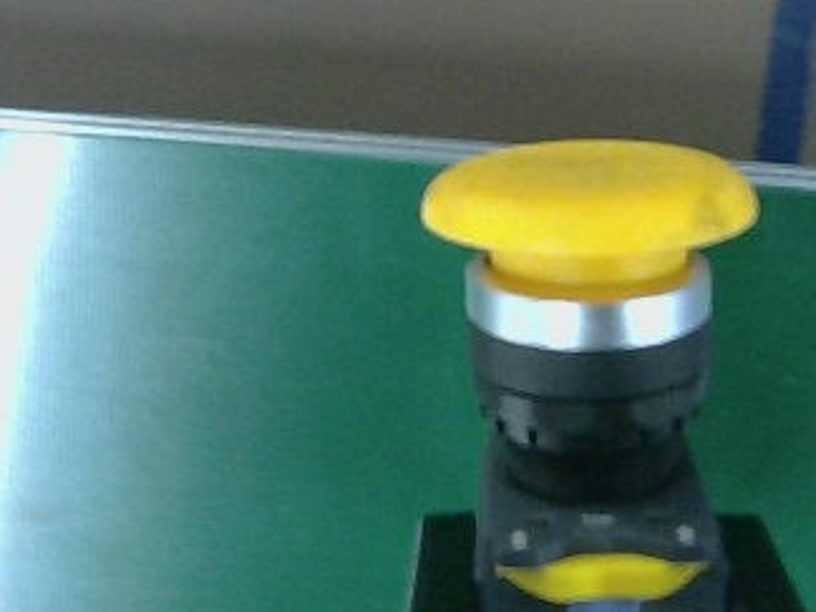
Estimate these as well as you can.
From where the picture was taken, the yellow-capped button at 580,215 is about fourteen centimetres away.
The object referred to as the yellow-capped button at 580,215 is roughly four centimetres long.
